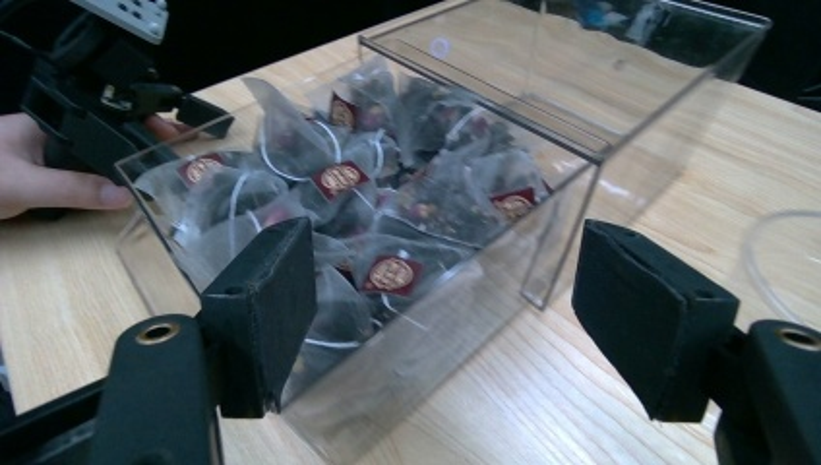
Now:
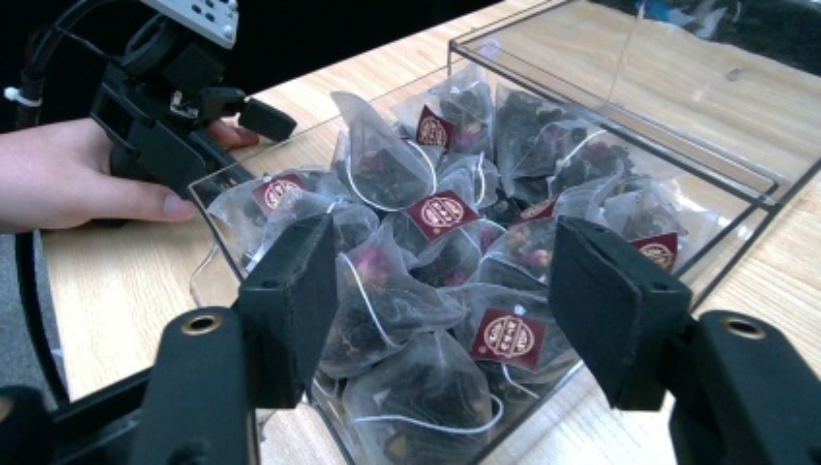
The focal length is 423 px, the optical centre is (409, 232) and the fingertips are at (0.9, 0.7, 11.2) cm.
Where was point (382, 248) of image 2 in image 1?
[288, 209]
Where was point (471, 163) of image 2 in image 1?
[370, 138]
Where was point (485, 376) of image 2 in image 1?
[368, 305]
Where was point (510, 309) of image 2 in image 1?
[395, 253]
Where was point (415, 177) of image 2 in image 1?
[321, 151]
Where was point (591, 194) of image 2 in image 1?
[459, 156]
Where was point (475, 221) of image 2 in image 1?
[367, 184]
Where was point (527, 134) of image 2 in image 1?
[419, 113]
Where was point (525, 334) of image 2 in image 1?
[405, 271]
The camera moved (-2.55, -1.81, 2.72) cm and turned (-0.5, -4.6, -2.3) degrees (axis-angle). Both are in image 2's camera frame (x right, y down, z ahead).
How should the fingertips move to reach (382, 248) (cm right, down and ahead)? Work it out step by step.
In image 1: (288, 209)
Lens distortion: small
Without the rotation = (288, 209) rotated by (0.5, 4.6, 2.3) degrees = (325, 202)
Shift in x = 325 - 382 = -57 px
Pixels from centre = 325 - 409 = -84 px
Depth = (focal length × move right - pixels from centre × move ahead) / shift = (423 × (-2.55) - (-84) × 2.72) / (-57) = (-1078.65 - (-228.48)) / (-57) = -850.17 / (-57) = 14.9 cm
Right of the camera = (x - centre x) × depth / focal length = (382 - 409) × 14.9 / 423 = -1.0 cm
Down from the camera = (y - centre y) × depth / focal length = (248 - 232) × 14.9 / 423 = 0.6 cm
From the fingertips = (right, down, depth) - fingertips = (-1.0, 0.6, 14.9) - (0.9, 0.7, 11.2) = (-1.9, -0.1, 3.7) cm
Is that point where the fingertips would close? no
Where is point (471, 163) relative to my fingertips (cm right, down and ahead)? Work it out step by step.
In image 1: (370, 138)
Lens distortion: small
Without the rotation = (370, 138) rotated by (0.5, 4.6, 2.3) degrees = (408, 134)
Shift in x = 408 - 471 = -63 px
Pixels from centre = 408 - 409 = -1 px
Depth = (focal length × move right - pixels from centre × move ahead) / shift = (423 × (-2.55) - (-1) × 2.72) / (-63) = (-1078.65 - (-2.72)) / (-63) = -1075.93 / (-63) = 17.1 cm
Right of the camera = (x - centre x) × depth / focal length = (471 - 409) × 17.1 / 423 = 2.5 cm
Down from the camera = (y - centre y) × depth / focal length = (163 - 232) × 17.1 / 423 = -2.8 cm
From the fingertips = (right, down, depth) - fingertips = (2.5, -2.8, 17.1) - (0.9, 0.7, 11.2) = (1.6, -3.5, 5.9) cm
Is that point where the fingertips would close? no
